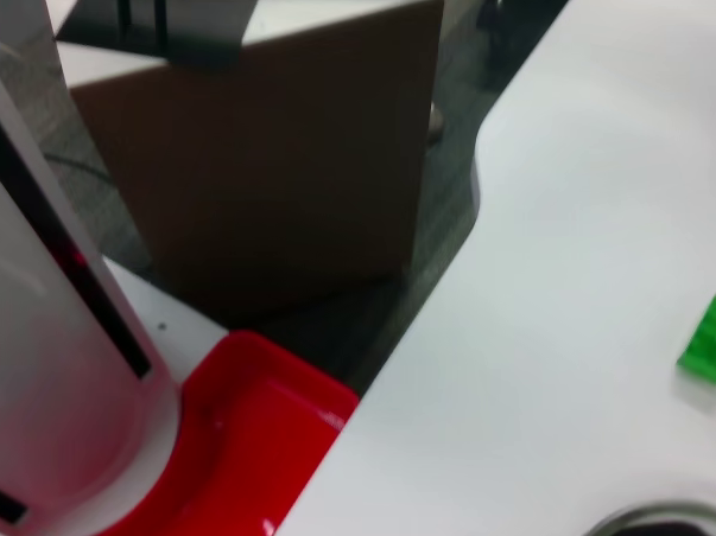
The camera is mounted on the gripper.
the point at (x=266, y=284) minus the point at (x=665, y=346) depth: 72.0 centimeters
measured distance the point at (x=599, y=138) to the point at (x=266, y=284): 70.9 centimeters
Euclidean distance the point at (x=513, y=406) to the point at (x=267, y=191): 61.3 centimeters
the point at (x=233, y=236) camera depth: 88.6 centimeters
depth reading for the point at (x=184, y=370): 82.0 centimeters
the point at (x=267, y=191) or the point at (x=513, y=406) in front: The point at (x=513, y=406)
